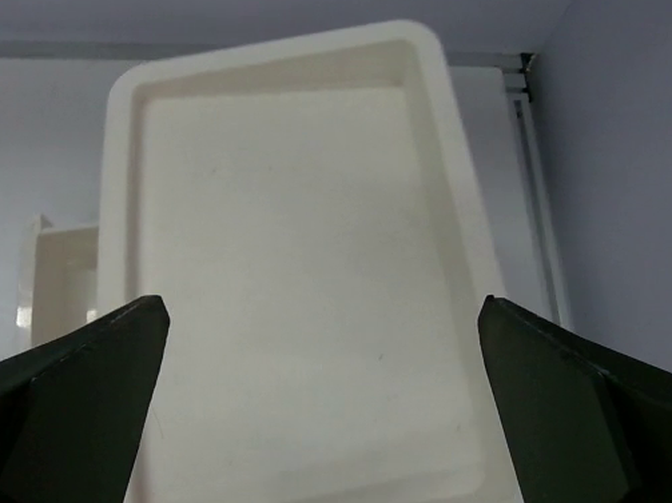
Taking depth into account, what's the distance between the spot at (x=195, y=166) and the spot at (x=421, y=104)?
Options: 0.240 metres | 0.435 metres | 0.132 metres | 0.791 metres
0.132 metres
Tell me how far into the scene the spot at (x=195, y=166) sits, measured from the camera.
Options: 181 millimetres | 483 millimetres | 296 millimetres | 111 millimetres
296 millimetres
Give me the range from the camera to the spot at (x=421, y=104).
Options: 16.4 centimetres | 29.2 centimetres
29.2 centimetres
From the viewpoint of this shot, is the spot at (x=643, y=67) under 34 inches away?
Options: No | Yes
Yes
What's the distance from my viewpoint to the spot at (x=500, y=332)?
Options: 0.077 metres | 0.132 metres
0.132 metres
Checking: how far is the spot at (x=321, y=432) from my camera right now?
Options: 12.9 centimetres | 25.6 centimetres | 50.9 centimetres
25.6 centimetres
